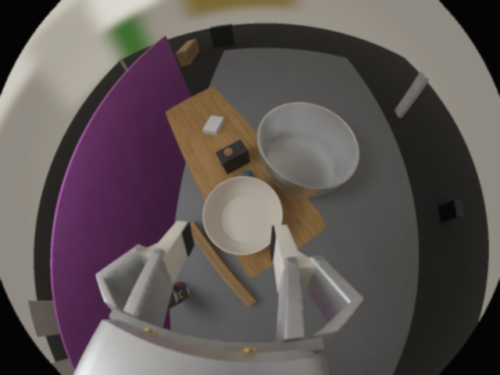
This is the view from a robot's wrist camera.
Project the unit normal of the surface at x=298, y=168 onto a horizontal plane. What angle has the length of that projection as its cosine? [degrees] 90
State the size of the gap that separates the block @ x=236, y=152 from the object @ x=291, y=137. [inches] 1.1
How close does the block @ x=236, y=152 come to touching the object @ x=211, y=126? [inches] 4.1
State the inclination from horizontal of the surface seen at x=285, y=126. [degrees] 77
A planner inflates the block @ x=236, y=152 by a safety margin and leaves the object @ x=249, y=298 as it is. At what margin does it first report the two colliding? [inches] 6.1
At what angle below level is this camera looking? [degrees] 69
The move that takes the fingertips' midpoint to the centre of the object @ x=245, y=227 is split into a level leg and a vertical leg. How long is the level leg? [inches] 2.6
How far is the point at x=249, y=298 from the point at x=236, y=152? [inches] 14.1
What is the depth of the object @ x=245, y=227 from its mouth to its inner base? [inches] 2.3
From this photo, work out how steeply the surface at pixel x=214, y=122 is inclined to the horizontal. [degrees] 0
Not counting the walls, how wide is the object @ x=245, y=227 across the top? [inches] 6.7
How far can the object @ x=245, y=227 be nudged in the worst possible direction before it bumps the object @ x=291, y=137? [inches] 0.7
